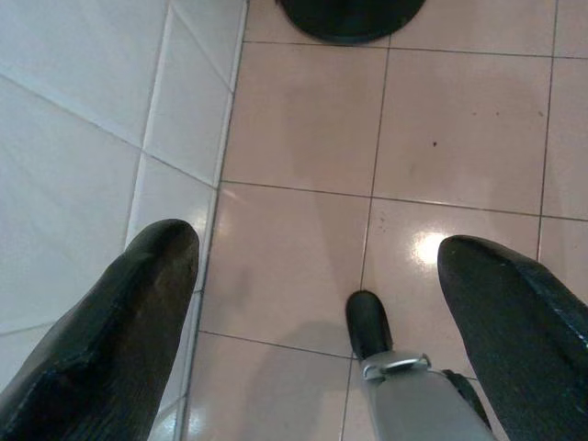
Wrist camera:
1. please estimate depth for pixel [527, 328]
~6.6 cm.
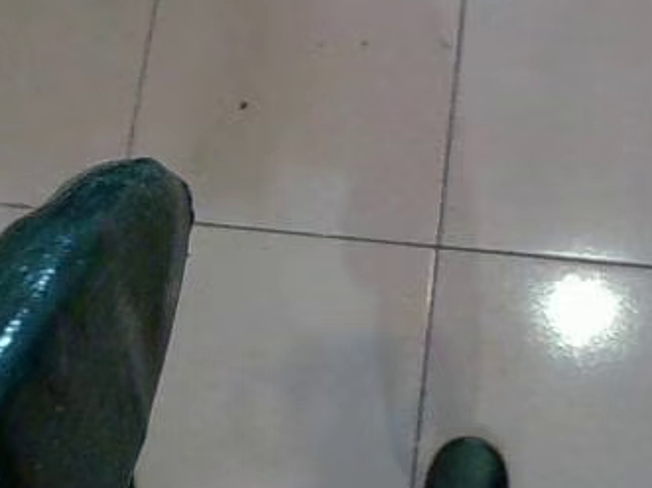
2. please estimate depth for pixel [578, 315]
~64.8 cm.
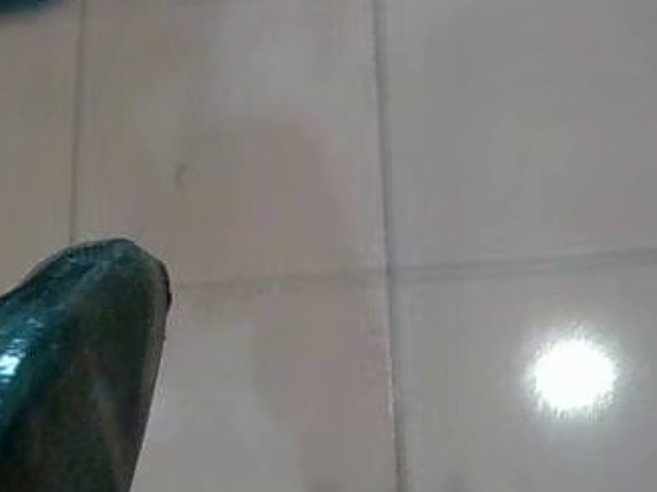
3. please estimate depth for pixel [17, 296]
~8.1 cm.
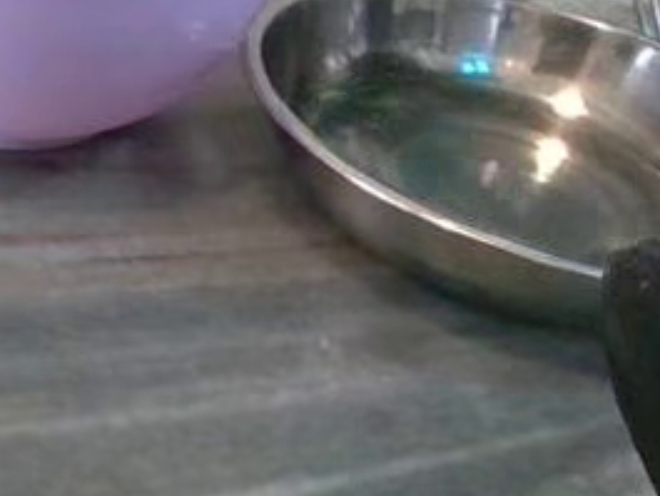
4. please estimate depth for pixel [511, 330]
~23.9 cm.
